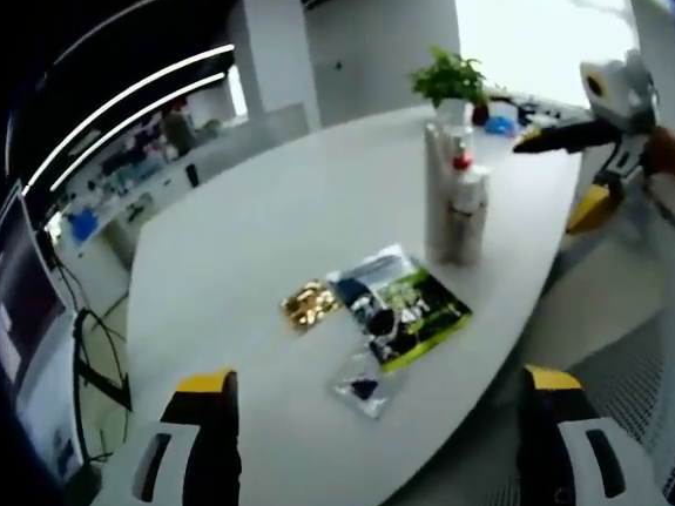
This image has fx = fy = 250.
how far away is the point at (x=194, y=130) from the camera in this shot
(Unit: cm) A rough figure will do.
282

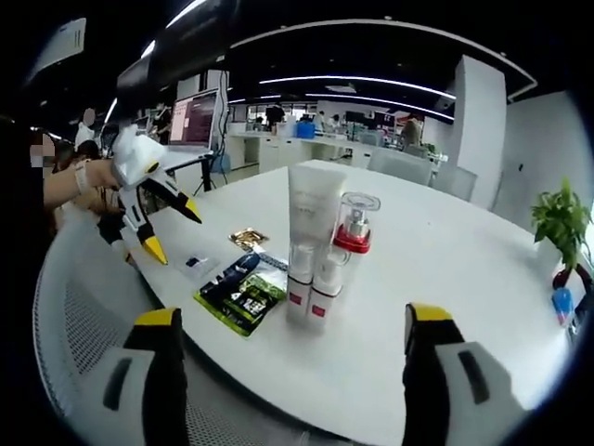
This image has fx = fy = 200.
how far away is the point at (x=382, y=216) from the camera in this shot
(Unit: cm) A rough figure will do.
53

